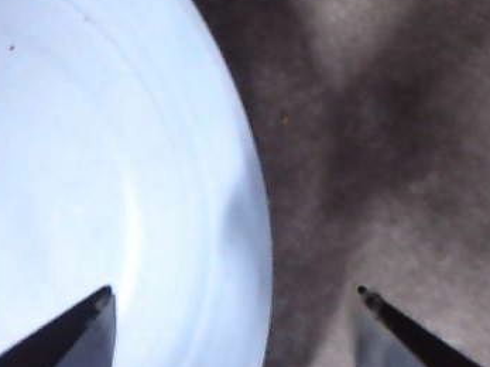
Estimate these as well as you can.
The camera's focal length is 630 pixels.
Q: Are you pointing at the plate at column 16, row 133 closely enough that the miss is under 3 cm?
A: No.
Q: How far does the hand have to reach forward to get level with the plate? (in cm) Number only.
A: 5.2
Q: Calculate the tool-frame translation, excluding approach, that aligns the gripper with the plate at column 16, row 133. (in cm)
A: left: 6.2; up: 2.1
